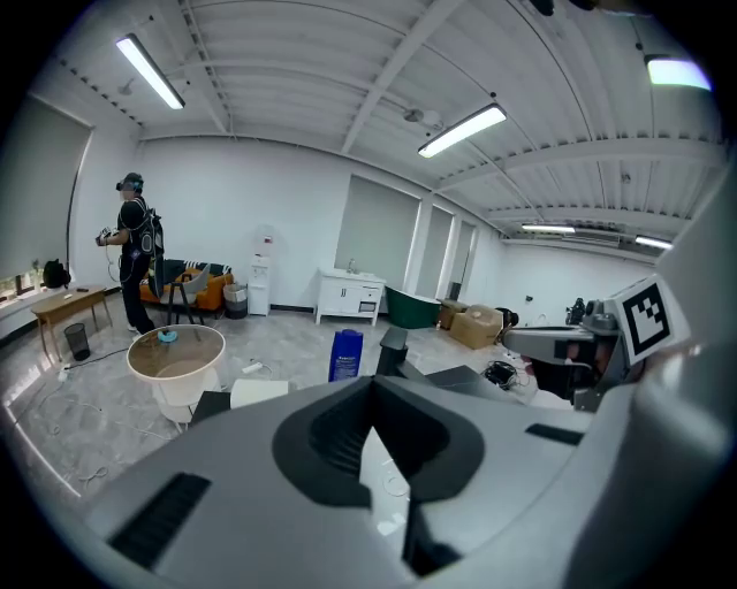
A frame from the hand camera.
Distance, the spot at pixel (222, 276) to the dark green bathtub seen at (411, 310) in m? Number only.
3.00
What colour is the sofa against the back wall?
The sofa is orange.
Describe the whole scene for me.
This is a large, bright room with white walls, a shiny grey floor and long lights on the ceiling. A person wearing a headset and a backpack stands on the left, with furniture and cardboard boxes further back. Grey gripper parts fill the bottom of the view.
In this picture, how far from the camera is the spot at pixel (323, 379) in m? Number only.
1.47
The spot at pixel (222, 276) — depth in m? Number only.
2.00
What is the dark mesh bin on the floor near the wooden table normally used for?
Holding rubbish
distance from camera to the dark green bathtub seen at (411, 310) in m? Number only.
2.97
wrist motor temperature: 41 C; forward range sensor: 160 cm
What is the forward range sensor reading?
The forward range sensor reads 160 cm.
